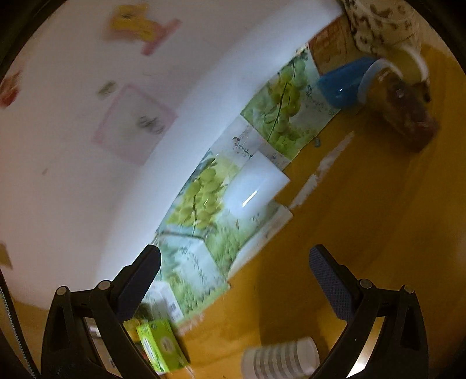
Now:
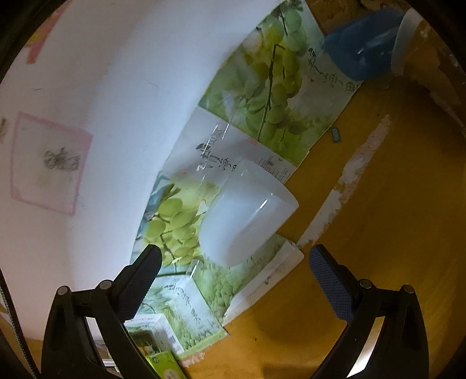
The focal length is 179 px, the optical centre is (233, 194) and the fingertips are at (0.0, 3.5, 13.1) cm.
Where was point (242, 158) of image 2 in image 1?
[256, 150]
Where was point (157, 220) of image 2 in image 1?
[196, 182]
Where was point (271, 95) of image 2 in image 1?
[279, 114]
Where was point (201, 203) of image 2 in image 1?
[226, 176]
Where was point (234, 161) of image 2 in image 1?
[252, 152]
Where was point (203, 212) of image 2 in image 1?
[226, 184]
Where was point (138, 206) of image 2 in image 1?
[189, 168]
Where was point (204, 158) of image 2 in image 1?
[235, 146]
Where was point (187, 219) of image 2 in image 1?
[214, 187]
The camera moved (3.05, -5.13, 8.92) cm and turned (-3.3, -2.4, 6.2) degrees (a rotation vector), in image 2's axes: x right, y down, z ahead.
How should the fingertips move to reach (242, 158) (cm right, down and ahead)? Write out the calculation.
Same point in image 1: (256, 150)
Lens distortion: small
Without the rotation = (256, 150) rotated by (3.3, 2.4, -6.2) degrees = (259, 136)
Disparity in y = 136 - 158 = -22 px
Pixels from centre = 136 - 194 = -58 px
Depth = (focal length * move down - pixels from centre * move ahead) / disparity = (179 * (-5.13) - (-58) * 8.92) / (-22) = (-918.27 - (-517.36)) / (-22) = -400.91 / (-22) = 18.2 cm
Right of the camera = (x - centre x) * depth / focal length = (242 - 233) * 18.2 / 179 = 0.9 cm
Down from the camera = (y - centre y) * depth / focal length = (158 - 194) * 18.2 / 179 = -3.7 cm
Offset = (right, down, depth) - fingertips = (0.9, -3.7, 18.2) - (0.0, 3.5, 13.1) = (0.9, -7.2, 5.1) cm
If I closed now, would that point be between the fingertips? no
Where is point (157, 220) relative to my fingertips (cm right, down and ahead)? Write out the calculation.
Same point in image 1: (196, 182)
Lens distortion: too large to triangulate
Estimated depth ≈ 16.3 cm
Right of the camera ≈ -7.4 cm
Down from the camera ≈ 2.5 cm
Offset = (right, down, depth) - fingertips = (-7.4, 2.5, 16.3) - (0.0, 3.5, 13.1) = (-7.4, -1.0, 3.2) cm
If I closed now, would that point be between the fingertips? no
